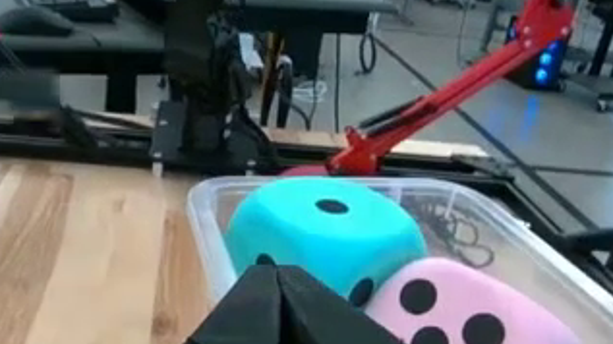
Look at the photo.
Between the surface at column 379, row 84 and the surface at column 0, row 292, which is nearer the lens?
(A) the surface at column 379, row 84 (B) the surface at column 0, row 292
(B) the surface at column 0, row 292
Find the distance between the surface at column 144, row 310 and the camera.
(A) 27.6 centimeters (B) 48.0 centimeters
(B) 48.0 centimeters
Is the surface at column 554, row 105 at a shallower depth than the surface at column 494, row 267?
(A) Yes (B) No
(B) No
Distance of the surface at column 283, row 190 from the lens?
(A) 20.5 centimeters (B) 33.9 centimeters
(B) 33.9 centimeters
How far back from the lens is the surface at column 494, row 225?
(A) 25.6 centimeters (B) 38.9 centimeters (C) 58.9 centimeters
(B) 38.9 centimeters
